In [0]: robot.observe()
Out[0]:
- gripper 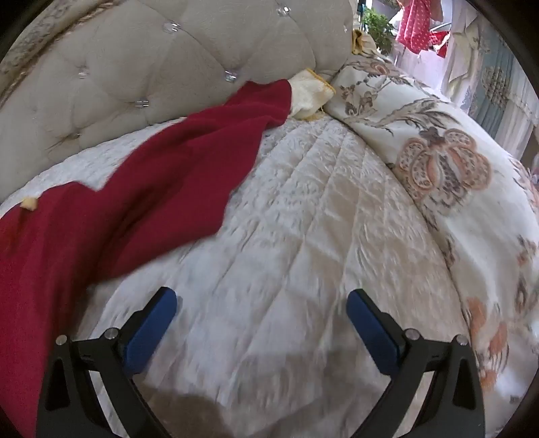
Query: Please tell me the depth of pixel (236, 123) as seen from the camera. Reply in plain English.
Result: It's about 185 millimetres away.
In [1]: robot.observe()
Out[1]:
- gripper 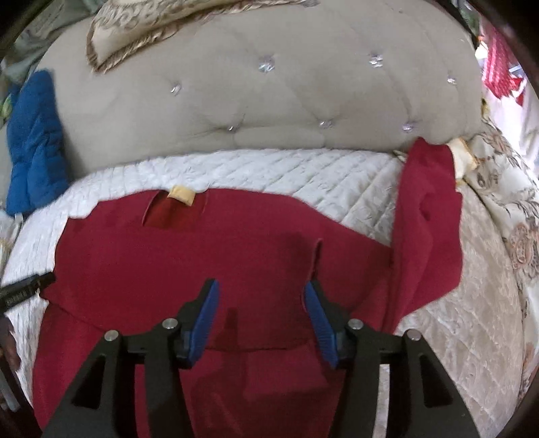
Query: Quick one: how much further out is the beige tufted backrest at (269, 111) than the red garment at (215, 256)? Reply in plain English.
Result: My estimate is 94 millimetres.
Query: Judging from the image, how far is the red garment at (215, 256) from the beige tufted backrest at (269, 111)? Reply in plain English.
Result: It comes to 230 millimetres.
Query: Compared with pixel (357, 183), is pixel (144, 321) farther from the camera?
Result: No
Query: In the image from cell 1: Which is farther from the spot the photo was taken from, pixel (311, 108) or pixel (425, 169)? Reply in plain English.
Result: The farther one is pixel (311, 108).
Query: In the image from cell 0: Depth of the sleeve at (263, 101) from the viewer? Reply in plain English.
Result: About 240 millimetres.
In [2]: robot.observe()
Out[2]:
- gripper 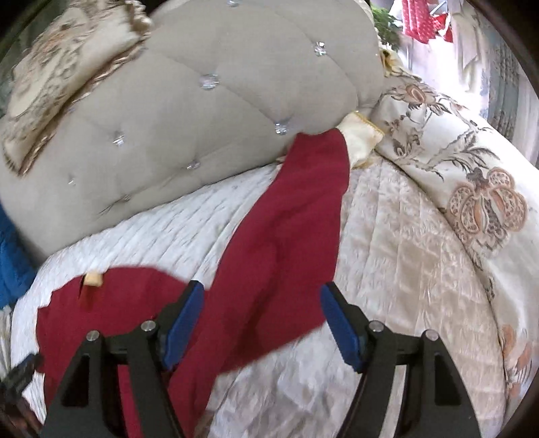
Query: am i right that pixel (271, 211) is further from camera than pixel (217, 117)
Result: No
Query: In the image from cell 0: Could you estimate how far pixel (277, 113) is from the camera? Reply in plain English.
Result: Maybe 227 millimetres.
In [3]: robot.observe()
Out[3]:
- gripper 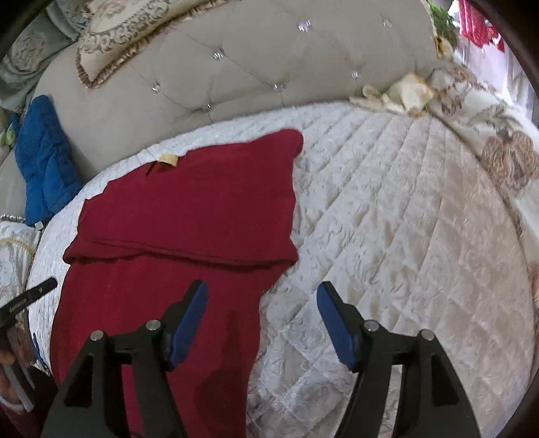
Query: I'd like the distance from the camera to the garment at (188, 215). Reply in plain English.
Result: It's roughly 209 millimetres from the lens.
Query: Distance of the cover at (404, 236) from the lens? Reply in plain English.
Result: 141 millimetres or so.
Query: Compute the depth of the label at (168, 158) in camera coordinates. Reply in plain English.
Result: That's 292 millimetres.
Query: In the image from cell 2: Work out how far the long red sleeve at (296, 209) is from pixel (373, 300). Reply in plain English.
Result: Around 119 millimetres, point to point.
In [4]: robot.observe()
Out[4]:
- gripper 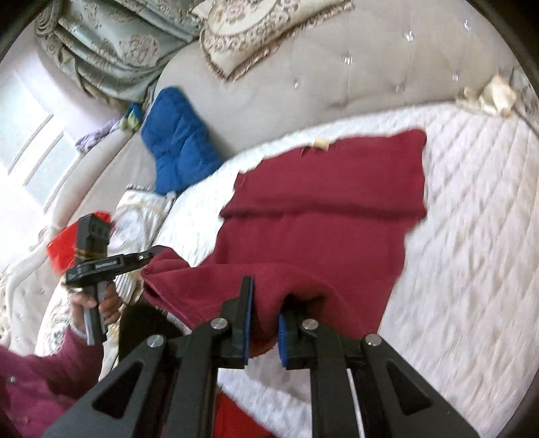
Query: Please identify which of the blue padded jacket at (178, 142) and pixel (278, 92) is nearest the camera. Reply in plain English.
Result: Pretty sure it's pixel (278, 92).
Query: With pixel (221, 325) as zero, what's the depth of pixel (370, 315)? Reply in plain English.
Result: Pixel (370, 315) is farther by 91 millimetres.
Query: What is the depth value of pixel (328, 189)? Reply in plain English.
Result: Close to 293 millimetres.
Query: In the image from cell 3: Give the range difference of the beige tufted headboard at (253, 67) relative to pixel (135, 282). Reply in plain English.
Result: By about 95 millimetres.
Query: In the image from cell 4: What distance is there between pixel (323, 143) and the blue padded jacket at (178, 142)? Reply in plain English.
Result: Best guess: 642 millimetres.
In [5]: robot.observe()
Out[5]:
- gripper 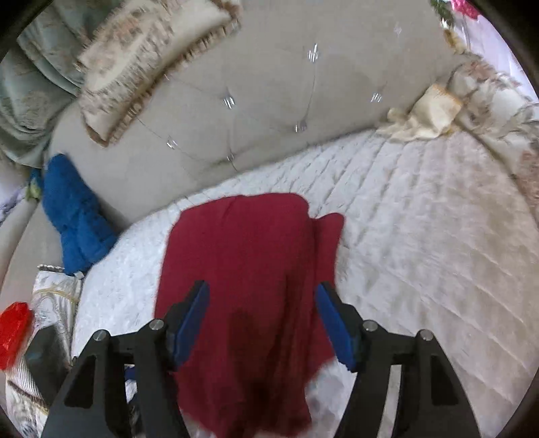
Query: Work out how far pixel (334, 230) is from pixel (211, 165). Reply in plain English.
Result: About 294 millimetres, straight-line.
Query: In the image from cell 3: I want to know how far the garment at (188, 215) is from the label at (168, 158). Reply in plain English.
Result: Approximately 148 millimetres.
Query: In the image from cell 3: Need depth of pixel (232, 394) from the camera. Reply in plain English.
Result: I'd say 109 millimetres.
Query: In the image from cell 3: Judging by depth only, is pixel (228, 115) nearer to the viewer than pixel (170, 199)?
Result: No
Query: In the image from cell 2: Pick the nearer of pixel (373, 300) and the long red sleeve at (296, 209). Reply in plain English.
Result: Should be pixel (373, 300).
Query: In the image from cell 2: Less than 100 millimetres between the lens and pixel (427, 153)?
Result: No
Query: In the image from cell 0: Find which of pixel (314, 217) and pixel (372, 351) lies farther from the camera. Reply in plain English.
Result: Pixel (314, 217) sits farther back.
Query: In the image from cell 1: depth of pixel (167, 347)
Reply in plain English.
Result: 61 millimetres, roughly.
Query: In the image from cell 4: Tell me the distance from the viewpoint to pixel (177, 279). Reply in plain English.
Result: Maybe 157 millimetres.
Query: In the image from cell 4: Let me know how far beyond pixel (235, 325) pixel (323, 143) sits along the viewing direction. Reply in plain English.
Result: Approximately 293 millimetres.
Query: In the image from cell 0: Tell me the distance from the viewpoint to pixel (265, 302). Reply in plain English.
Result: It's 113 millimetres away.
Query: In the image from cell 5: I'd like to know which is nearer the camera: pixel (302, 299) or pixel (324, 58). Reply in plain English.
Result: The nearer one is pixel (302, 299).
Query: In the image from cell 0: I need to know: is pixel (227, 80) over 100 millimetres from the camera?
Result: Yes
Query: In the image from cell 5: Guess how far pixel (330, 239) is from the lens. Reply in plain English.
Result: 196 millimetres.
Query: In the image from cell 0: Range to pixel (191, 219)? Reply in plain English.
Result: Around 133 millimetres.
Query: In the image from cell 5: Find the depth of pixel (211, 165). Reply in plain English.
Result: It's 397 millimetres away.
